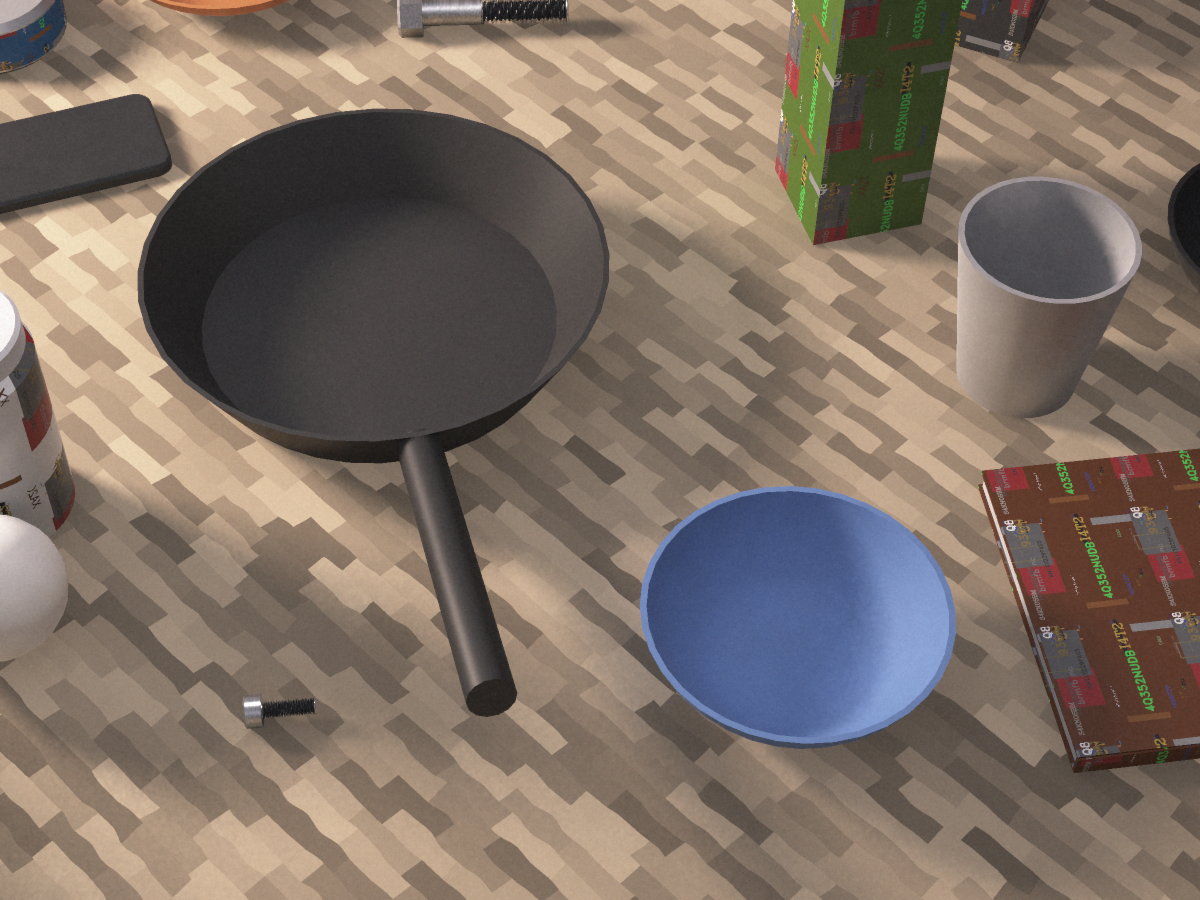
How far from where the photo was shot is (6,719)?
92.3 centimetres

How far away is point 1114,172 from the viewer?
1169 mm

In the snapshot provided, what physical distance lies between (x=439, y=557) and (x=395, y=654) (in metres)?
0.064

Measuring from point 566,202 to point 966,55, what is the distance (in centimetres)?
29.6

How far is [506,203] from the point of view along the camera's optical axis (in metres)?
1.121

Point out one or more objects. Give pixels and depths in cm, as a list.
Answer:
- pan [381,310]: 108.4 cm
- bolt [472,13]: 122.7 cm

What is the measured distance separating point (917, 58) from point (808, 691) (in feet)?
1.093

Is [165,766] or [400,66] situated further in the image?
[400,66]

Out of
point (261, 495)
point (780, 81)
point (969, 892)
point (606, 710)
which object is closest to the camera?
point (969, 892)

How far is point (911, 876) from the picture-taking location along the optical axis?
87.8 cm

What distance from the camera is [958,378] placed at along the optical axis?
1064 mm

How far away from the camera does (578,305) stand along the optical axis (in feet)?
3.482

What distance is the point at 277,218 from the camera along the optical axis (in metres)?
1.124

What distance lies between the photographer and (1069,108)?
3.950ft

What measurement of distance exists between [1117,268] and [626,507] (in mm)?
269

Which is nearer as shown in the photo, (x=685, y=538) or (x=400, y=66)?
(x=685, y=538)

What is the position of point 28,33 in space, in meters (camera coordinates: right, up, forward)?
(-0.332, 0.242, 1.195)

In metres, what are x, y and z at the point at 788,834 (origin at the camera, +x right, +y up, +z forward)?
(0.082, -0.167, 0.891)
